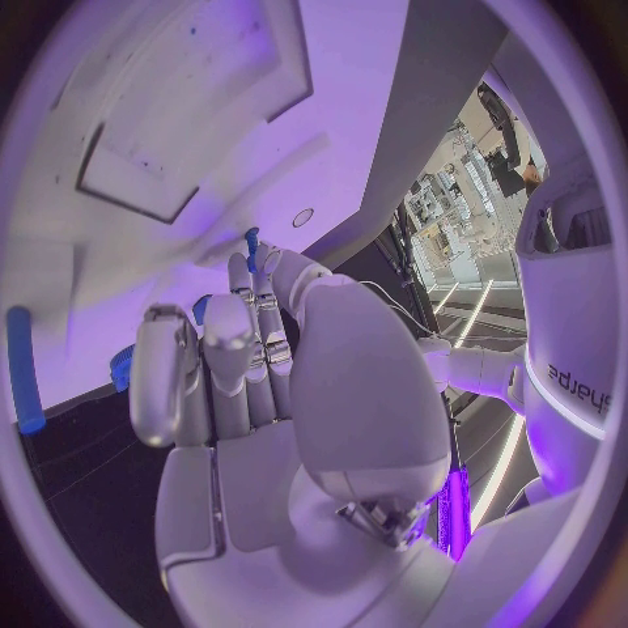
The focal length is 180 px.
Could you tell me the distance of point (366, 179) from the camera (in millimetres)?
168

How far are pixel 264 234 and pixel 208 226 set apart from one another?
0.06m

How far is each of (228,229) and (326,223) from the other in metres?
0.14

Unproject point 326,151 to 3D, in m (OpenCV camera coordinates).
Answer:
(0.012, -0.086, 0.098)

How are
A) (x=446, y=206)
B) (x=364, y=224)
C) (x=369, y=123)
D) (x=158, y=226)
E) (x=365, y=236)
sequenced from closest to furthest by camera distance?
(x=158, y=226) < (x=369, y=123) < (x=364, y=224) < (x=365, y=236) < (x=446, y=206)

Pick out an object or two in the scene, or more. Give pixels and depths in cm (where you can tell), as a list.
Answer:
- board (170,79)
- small blue peg (251,244): 12.0 cm
- blue cylinder (20,370)

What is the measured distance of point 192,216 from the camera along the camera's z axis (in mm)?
79

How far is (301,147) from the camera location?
0.08m

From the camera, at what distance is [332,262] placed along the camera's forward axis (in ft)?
1.64

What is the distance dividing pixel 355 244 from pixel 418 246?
362.1cm

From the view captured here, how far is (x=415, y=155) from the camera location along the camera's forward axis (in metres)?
0.17

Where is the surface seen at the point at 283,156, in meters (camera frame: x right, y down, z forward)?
(-0.013, -0.069, 0.081)

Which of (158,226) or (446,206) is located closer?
(158,226)

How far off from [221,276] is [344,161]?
5.31 inches

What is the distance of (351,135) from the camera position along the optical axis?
95mm

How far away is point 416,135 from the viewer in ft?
0.43

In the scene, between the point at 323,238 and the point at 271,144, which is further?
the point at 323,238

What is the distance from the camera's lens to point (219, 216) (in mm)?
92
